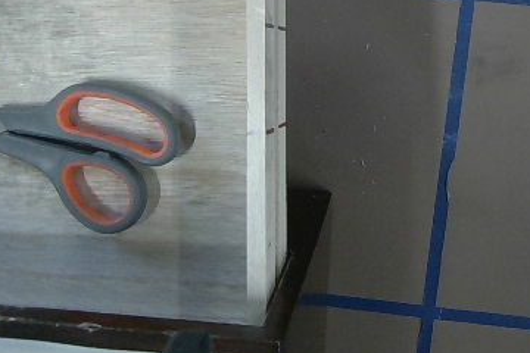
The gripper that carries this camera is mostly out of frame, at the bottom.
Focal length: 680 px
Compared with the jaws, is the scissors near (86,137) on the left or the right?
left

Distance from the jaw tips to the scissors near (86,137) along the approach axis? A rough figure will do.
about 0.21 metres

